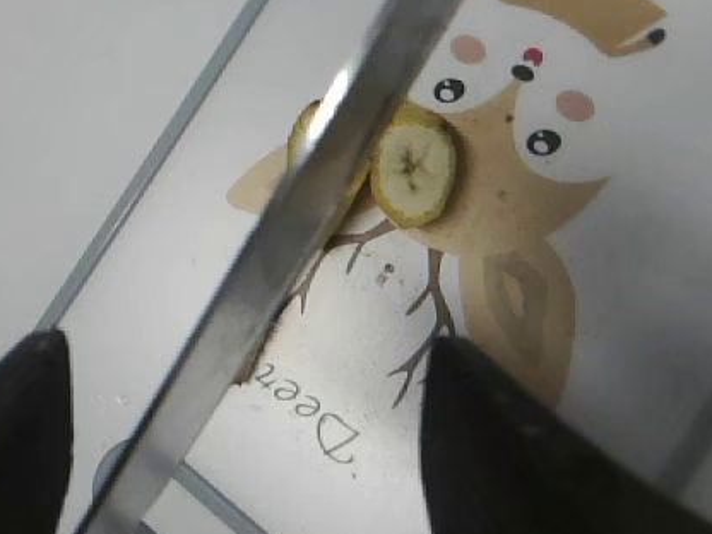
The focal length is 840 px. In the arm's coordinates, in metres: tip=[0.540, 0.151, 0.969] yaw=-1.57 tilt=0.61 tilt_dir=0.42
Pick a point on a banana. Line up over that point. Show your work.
Banana: at (411, 177)
Where the gripper would land: (387, 365)
Gap right in the picture ≈ 0.012 m
Gap up in the picture ≈ 0.065 m
Picture right, in the arm's axes = (cos(yaw), sin(yaw)) = (cos(-1.57), sin(-1.57)) = (0.001, -1.000)
Picture up, in the arm's axes = (-sin(yaw), cos(yaw)) = (1.000, 0.001)
Move = gap right · picture right + gap up · picture up = 0.012 · (0.001, -1.000) + 0.065 · (1.000, 0.001) = (0.065, -0.012) m
Goal = tip + move = (0.540, 0.151) + (0.065, -0.012) = (0.605, 0.139) m
Length of the move = √(0.065² + (-0.012)²) = 0.066 m
Lined up before the move (within 0.02 m)? 0.066 ≥ 0.02, so no
